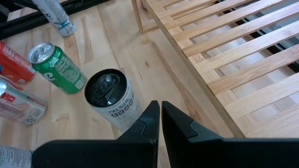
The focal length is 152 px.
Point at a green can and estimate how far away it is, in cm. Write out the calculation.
Location: (55, 67)
Edges: (48, 79), (67, 56)
Span in the image = √((67 − 48)² + (79 − 56)²) = 30 px
True span ≈ 6.2 cm
Depth = focal length × true span / span in the image = 152 × 6.2 / 30 = 31.4 cm
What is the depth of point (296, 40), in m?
0.314
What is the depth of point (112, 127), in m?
0.320
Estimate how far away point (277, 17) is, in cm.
18.5
